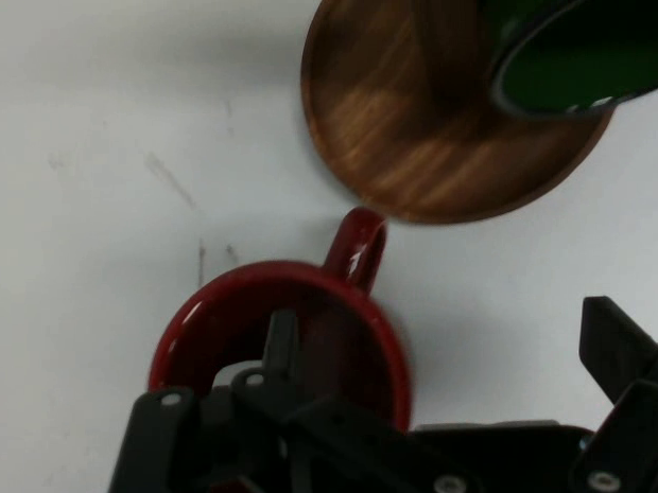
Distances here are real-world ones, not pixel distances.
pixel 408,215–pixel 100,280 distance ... 15.1 cm
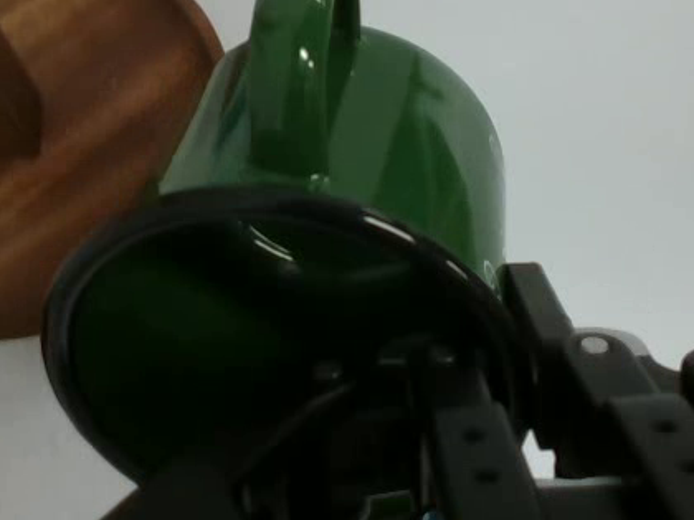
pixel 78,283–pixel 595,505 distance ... 8.9 cm
